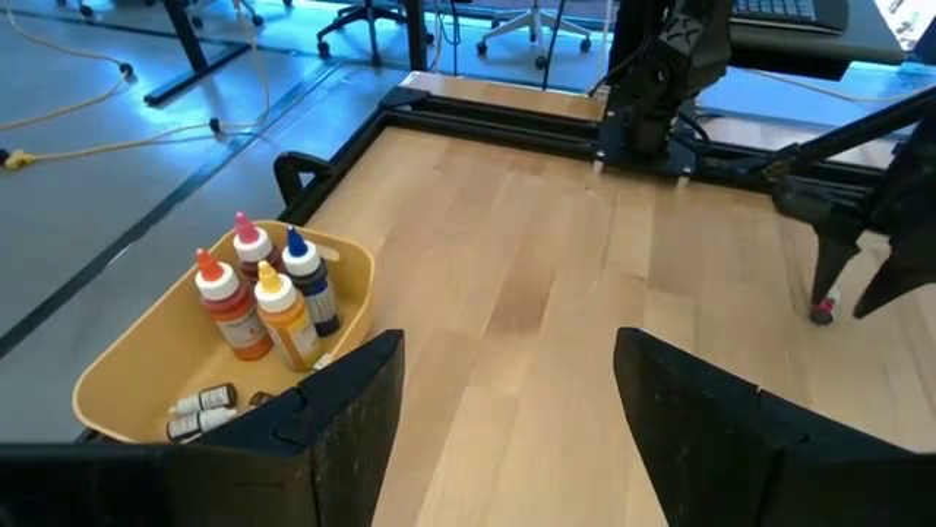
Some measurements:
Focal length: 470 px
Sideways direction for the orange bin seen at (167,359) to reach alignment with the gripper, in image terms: right.
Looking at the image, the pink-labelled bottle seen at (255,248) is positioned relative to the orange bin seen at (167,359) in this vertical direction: up.
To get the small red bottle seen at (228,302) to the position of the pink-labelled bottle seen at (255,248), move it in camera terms 1 centimetre right, 4 centimetres up and 2 centimetres forward.
